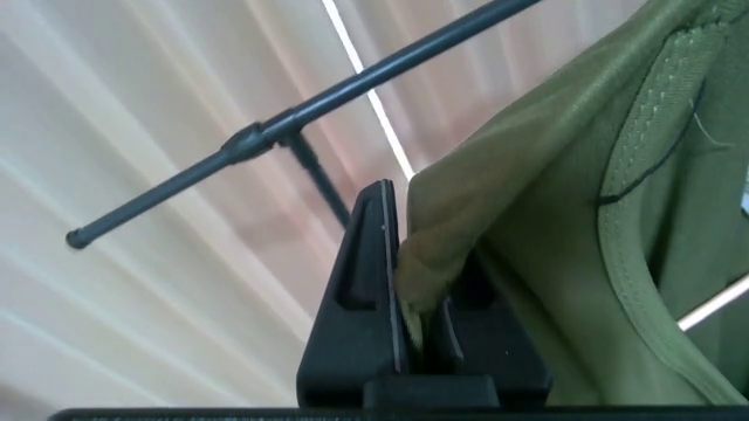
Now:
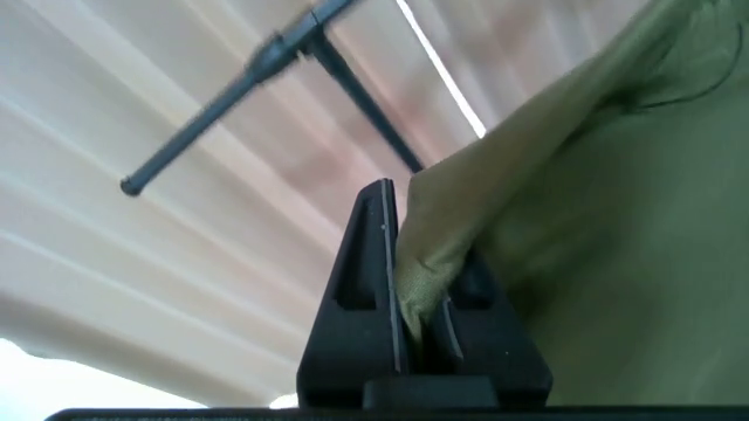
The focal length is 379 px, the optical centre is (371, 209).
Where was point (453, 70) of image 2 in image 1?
[413, 159]
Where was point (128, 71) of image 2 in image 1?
[98, 114]
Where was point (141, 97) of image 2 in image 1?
[106, 139]
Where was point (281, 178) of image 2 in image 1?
[236, 234]
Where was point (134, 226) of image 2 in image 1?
[67, 263]
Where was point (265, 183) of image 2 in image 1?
[218, 236]
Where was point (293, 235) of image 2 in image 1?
[238, 290]
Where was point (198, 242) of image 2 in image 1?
[136, 287]
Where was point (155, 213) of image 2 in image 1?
[94, 252]
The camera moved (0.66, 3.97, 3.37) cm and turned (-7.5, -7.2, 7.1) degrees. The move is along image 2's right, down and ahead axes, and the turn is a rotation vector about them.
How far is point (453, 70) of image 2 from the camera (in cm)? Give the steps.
In image 1: (413, 159)
Lens distortion: small
With the camera's turn undone = (413, 159) rotated by (7.5, 7.2, -7.1) degrees = (454, 98)
Parallax in y = 98 - 70 = 28 px
Pixels from centre = 98 - 209 = -111 px
Depth = (focal length · move down - pixels from centre · move ahead) / parallax = (379 · 3.97 - (-111) · 3.37) / 28 = (1504.63 - (-374.07)) / 28 = 1878.7 / 28 = 67.1 cm
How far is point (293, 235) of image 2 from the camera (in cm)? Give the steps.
In image 1: (238, 290)
Lens distortion: small
With the camera's turn undone = (238, 290) rotated by (7.5, 7.2, -7.1) degrees = (299, 250)
Parallax in y = 250 - 235 = 15 px
Pixels from centre = 250 - 209 = 41 px
Depth = (focal length · move down - pixels from centre · move ahead) / parallax = (379 · 3.97 - 41 · 3.37) / 15 = (1504.63 - 138.17) / 15 = 1366.46 / 15 = 91.1 cm
